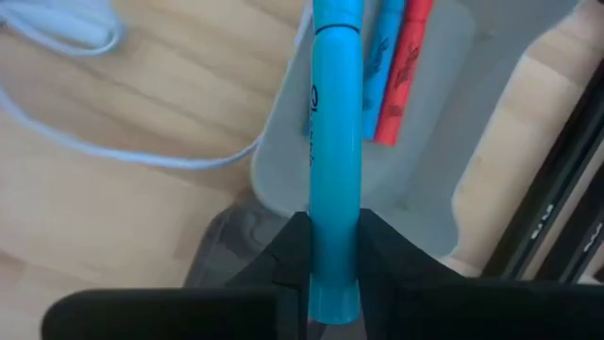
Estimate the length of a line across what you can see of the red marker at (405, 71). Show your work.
Actual span ≈ 1.7 cm
Edges: (391, 68), (413, 73)
Span in the image = √((413 - 391)² + (73 - 68)²) = 23 px
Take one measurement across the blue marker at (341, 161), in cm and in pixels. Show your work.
Actual span ≈ 1.6 cm
Edges: (310, 161), (361, 162)
Span in the image = √((361 - 310)² + (162 - 161)²) = 51 px
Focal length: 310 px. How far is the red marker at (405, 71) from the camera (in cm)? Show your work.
Depth = focal length × actual span / span in the image = 310 × 1.7 / 23 = 22.9 cm
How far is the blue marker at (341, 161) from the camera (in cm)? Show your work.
Depth = focal length × actual span / span in the image = 310 × 1.6 / 51 = 9.7 cm
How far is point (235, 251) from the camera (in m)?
0.182
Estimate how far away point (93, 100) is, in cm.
22.8
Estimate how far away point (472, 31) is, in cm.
23.8
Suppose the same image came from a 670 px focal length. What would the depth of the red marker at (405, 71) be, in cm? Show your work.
Depth = focal length × actual span / span in the image = 670 × 1.7 / 23 = 49.5 cm
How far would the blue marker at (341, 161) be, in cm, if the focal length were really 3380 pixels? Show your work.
Depth = focal length × actual span / span in the image = 3380 × 1.6 / 51 = 106.0 cm
